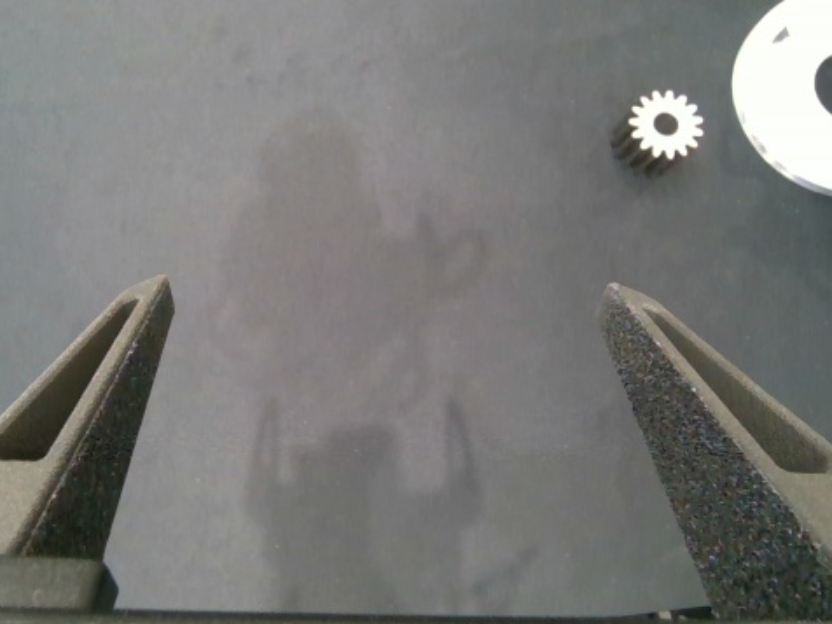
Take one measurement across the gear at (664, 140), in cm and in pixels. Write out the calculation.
Real span ≈ 4.1 cm
Opposite edges: (632, 108), (683, 159)
Span in pixels = √((683 - 632)² + (159 - 108)²) = 72 px
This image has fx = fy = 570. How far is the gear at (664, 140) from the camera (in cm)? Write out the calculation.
Distance from the camera = focal length × real span / span in pixels = 570 × 4.1 / 72 = 32.5 cm
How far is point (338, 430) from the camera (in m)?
0.327
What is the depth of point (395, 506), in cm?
32.0
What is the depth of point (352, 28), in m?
0.367
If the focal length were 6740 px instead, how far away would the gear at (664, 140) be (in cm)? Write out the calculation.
Distance from the camera = focal length × real span / span in pixels = 6740 × 4.1 / 72 = 383.8 cm
